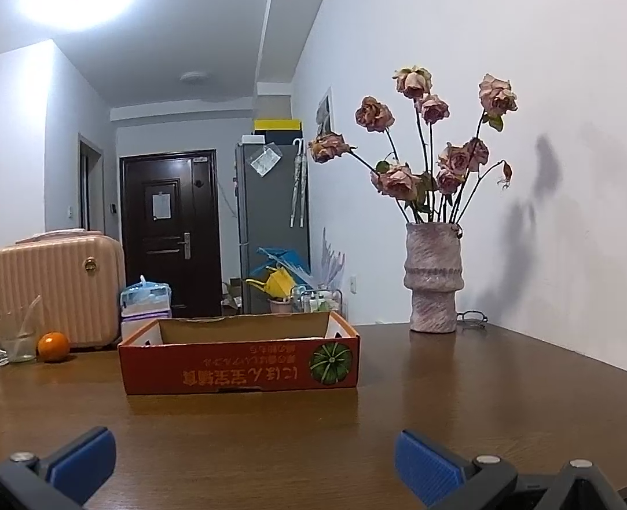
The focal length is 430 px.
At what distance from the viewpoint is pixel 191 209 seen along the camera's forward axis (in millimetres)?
4924

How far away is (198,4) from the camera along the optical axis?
2.63 metres

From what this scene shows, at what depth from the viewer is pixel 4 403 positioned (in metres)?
0.46

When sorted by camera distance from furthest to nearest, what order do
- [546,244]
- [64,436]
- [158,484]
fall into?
[546,244]
[64,436]
[158,484]

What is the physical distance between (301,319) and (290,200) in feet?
9.01

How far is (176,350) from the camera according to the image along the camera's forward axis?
0.53m

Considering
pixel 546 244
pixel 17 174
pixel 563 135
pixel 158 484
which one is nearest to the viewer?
pixel 158 484

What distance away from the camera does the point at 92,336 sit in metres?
0.77

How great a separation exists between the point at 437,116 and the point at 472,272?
0.51m

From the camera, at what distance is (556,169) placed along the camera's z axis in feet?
2.52

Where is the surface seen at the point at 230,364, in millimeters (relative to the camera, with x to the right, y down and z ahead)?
(-107, 141, 535)

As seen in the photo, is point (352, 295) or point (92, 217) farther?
point (92, 217)

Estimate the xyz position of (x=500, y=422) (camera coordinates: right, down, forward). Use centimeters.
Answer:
(21.4, 17.5, 42.1)

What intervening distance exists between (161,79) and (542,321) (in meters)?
4.15

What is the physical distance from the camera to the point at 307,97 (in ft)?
10.70

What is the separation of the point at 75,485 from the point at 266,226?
336.6 centimetres

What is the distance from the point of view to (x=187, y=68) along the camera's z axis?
376.8 cm

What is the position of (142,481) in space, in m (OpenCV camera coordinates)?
(-0.143, 0.189, 0.307)

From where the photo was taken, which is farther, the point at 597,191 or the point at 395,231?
the point at 395,231

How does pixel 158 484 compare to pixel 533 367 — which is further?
pixel 533 367

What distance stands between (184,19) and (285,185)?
156.8cm

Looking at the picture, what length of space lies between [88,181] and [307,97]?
2.36 m

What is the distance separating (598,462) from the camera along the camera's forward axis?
0.31m
